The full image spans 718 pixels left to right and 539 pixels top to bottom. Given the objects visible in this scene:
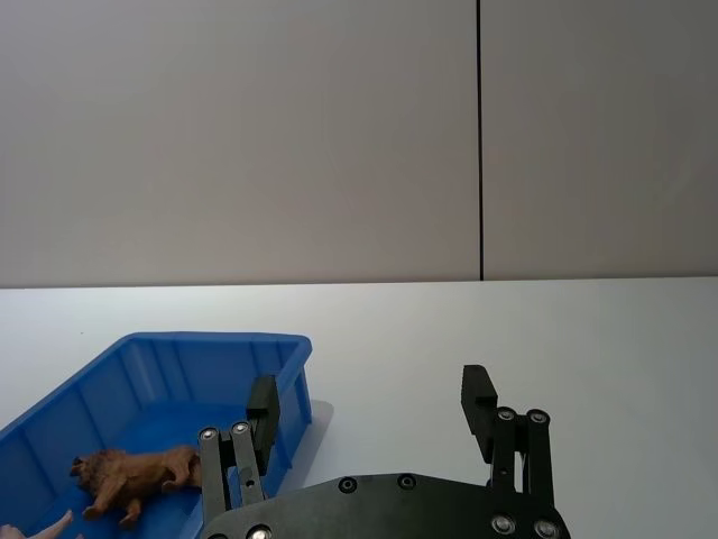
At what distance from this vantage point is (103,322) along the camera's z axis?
581 millimetres

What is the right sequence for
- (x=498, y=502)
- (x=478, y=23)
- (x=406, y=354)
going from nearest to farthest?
(x=498, y=502) < (x=406, y=354) < (x=478, y=23)

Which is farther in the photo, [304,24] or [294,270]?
[294,270]

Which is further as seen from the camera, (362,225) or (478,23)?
(362,225)

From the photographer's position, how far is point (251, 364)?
0.368 m

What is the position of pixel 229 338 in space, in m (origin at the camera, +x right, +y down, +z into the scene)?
(-0.106, 0.057, 0.368)

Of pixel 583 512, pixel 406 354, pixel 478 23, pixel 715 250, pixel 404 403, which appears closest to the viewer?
pixel 583 512

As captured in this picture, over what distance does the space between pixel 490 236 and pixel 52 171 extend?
0.628 meters

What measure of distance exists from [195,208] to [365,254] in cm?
24.9

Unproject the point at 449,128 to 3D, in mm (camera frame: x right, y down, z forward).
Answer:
(108, -165, 515)

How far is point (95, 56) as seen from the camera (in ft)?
1.848

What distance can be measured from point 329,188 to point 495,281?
0.245m

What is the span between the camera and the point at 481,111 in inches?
19.69

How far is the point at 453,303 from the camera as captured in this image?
20.68 inches

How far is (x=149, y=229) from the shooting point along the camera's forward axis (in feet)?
2.134

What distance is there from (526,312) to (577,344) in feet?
0.238

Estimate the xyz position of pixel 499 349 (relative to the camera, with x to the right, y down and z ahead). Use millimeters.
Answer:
(140, 78, 431)

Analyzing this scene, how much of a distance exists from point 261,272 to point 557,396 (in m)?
0.425

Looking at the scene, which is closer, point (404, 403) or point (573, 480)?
point (573, 480)

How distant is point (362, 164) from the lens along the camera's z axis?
21.73 inches

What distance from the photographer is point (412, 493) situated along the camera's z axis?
10.9 centimetres

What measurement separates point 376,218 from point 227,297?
234 millimetres

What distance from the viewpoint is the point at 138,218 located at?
0.646m
